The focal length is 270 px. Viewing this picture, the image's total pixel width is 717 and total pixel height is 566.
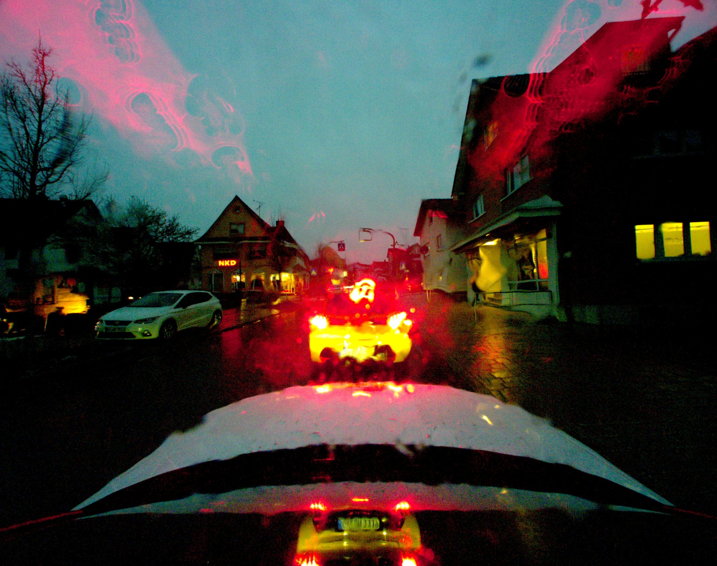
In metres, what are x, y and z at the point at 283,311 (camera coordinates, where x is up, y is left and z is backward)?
(-1.79, 4.75, -15.98)

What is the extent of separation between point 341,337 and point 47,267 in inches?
1341

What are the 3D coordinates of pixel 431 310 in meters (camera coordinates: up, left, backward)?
(-1.39, -3.23, -12.78)

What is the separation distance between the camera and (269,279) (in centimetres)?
3469

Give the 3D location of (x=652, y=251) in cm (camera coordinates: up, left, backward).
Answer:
(91, -886, -822)

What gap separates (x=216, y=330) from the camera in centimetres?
1002

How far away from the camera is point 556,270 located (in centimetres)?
835

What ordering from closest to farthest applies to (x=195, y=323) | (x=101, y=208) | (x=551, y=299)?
(x=101, y=208), (x=551, y=299), (x=195, y=323)

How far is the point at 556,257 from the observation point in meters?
8.37

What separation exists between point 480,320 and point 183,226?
1653 cm

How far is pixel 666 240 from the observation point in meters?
8.13

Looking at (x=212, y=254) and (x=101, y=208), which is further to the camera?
(x=212, y=254)

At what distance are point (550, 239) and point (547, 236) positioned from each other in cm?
23

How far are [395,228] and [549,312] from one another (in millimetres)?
14614

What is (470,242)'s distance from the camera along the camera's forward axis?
45.1 feet

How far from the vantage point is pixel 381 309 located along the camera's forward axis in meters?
4.64

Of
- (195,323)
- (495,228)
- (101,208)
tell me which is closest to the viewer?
(101,208)

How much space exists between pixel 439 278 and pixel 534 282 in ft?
46.5

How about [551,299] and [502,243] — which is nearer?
[551,299]

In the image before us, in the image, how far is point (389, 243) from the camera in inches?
873

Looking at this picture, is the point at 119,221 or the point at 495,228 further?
the point at 119,221

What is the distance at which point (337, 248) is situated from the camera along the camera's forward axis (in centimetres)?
2892

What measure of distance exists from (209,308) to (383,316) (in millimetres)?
8154
